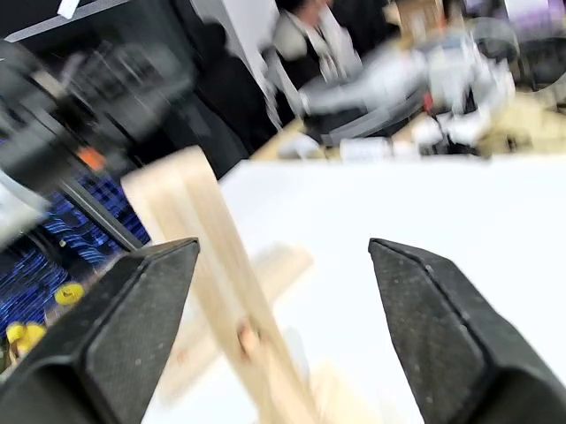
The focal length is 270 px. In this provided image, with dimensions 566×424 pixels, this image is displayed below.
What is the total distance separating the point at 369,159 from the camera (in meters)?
0.497

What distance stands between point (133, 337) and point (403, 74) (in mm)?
624

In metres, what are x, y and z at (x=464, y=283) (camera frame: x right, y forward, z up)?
(0.042, 0.062, -0.013)

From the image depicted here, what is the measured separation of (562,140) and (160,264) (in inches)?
20.95

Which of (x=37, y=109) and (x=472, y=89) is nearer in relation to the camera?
(x=37, y=109)

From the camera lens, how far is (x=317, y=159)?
602 millimetres

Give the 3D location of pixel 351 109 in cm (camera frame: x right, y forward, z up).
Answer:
(15.5, 60.3, 26.7)

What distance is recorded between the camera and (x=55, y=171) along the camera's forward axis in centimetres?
18.8

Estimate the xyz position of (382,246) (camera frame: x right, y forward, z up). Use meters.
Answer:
(0.034, 0.091, -0.006)

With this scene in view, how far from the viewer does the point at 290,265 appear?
1.160ft

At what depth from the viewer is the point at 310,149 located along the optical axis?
615 millimetres

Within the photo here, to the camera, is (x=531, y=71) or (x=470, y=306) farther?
(x=531, y=71)

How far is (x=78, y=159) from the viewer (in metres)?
0.191

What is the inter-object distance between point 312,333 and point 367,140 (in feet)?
1.366

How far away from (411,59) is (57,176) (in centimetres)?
63.6

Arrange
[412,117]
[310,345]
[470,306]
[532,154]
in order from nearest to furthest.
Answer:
[470,306]
[310,345]
[532,154]
[412,117]

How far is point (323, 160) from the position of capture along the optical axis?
1.925 feet

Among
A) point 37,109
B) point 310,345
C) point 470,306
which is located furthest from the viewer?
point 310,345

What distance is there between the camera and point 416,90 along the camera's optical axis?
1.831 feet

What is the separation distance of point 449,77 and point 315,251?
39.9 cm

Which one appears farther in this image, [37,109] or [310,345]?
[310,345]

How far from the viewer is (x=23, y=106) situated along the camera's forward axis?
0.170 meters

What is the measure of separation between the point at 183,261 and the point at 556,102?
24.68 inches
